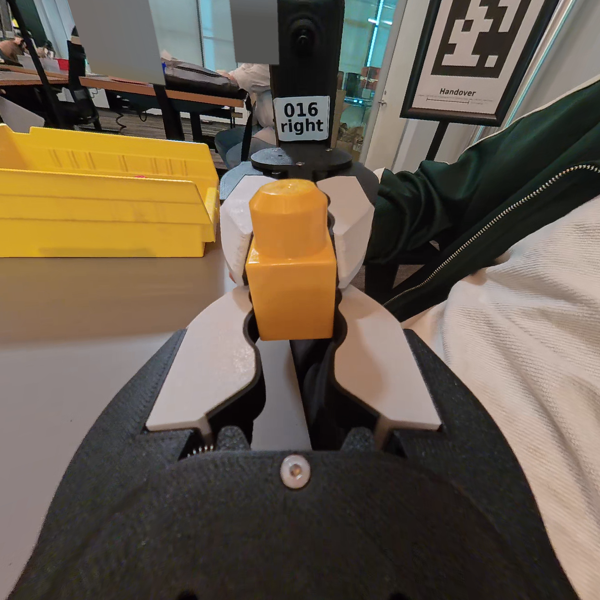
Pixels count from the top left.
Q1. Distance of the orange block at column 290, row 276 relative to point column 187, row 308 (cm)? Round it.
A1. roughly 22 cm

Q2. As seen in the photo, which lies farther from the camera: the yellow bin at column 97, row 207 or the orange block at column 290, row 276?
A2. the yellow bin

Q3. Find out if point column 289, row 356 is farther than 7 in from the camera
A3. yes

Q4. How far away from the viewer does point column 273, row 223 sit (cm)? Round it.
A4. roughly 8 cm

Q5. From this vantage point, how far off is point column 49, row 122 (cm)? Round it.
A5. roughly 279 cm

